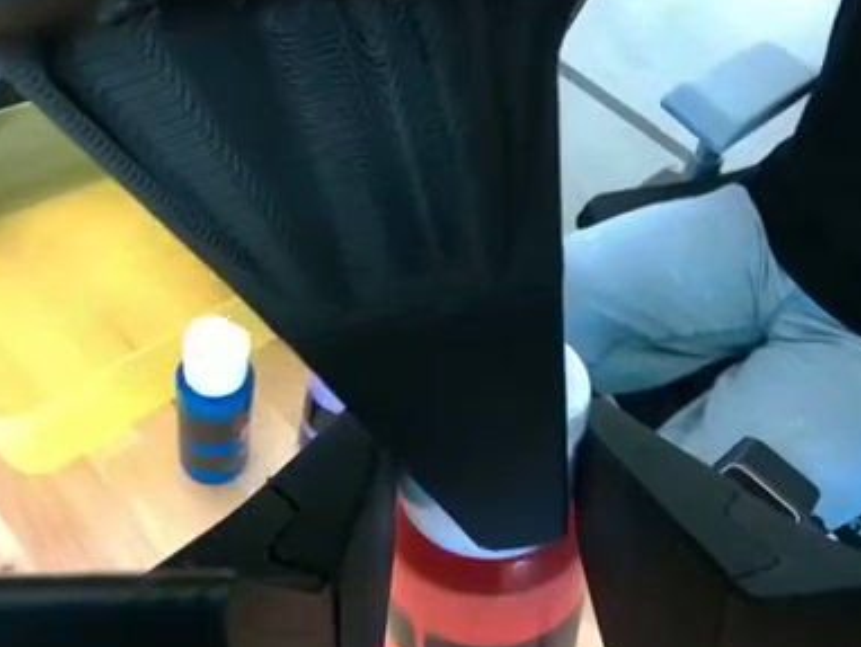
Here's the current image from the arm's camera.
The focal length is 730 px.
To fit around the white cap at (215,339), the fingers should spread 3 cm.
